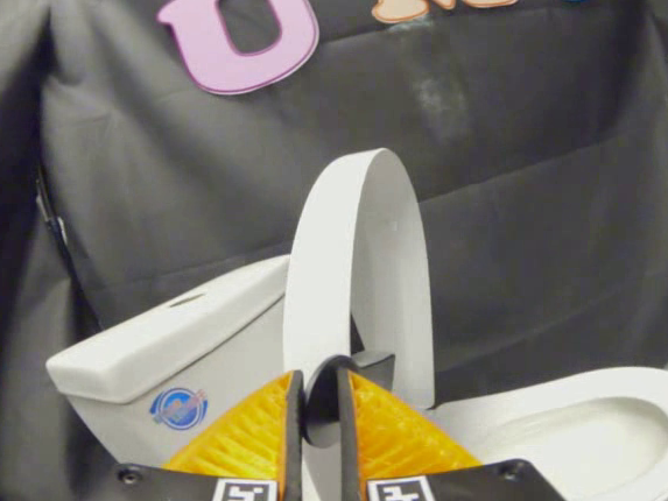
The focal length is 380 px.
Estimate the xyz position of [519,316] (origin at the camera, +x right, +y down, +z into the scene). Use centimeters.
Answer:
(36.2, 15.2, 67.8)

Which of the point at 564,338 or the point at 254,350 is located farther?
the point at 564,338

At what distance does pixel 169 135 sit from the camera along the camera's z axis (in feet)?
2.032

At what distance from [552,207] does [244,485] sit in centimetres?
73.7

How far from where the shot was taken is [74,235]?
611mm

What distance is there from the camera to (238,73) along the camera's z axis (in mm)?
595

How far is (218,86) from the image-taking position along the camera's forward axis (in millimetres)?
601

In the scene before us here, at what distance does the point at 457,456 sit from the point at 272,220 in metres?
0.589

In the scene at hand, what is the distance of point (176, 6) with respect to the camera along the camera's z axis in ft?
1.832

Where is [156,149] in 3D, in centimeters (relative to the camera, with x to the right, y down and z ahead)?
(-32.5, -20.8, 62.5)

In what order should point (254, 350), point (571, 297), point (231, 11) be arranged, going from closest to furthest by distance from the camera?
point (254, 350)
point (231, 11)
point (571, 297)

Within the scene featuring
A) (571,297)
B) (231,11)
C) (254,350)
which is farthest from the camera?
(571,297)

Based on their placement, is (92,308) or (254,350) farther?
(92,308)

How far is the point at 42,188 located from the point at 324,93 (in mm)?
584

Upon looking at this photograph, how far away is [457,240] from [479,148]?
19.3cm

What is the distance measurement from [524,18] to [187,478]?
2.819 ft

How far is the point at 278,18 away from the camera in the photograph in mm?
562

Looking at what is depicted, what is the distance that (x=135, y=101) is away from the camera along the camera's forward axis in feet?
1.989

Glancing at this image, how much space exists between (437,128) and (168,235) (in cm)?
52.4

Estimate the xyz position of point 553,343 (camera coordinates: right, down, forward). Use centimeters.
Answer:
(46.0, 23.1, 69.0)

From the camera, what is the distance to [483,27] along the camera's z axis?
1.830ft

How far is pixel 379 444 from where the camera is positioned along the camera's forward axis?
0.094 meters
